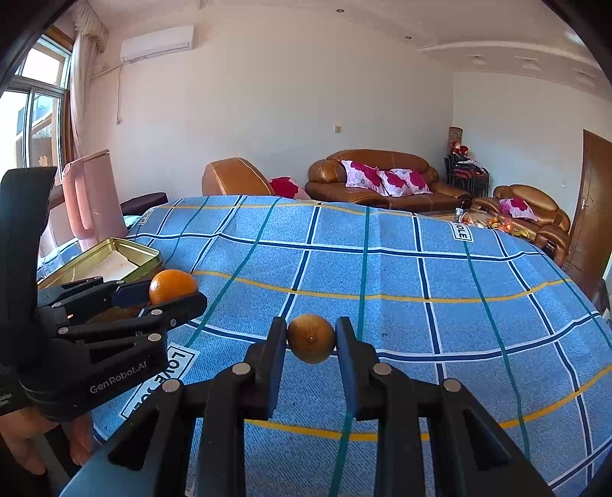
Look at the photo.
Operator: Does point (x=161, y=284) appear deeper in the image than point (x=347, y=140)? Answer yes or no.
Robot: no
Operator: depth of point (x=199, y=148) relative to point (x=144, y=265), how much more
Robot: 70.6 inches
Operator: Between point (x=340, y=78) and point (x=193, y=333), what's closest to the camera?
Robot: point (x=193, y=333)
Operator: Need depth of point (x=341, y=254) from the camera.
Robot: 12.3 inches
